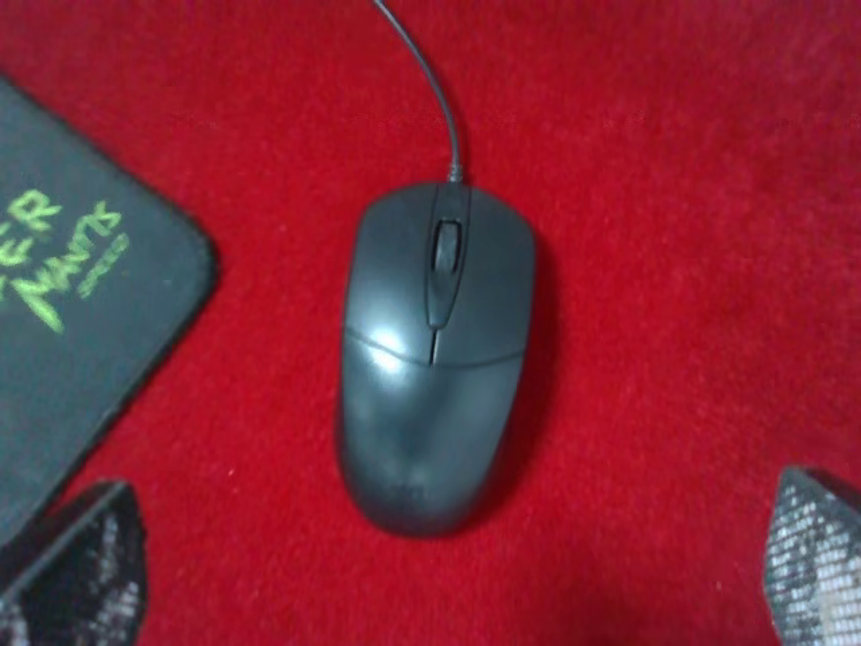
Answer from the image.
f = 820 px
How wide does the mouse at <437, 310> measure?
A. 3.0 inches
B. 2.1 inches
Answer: B
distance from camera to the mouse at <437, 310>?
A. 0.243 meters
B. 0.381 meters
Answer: A
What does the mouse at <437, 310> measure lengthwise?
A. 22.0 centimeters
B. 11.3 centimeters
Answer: B
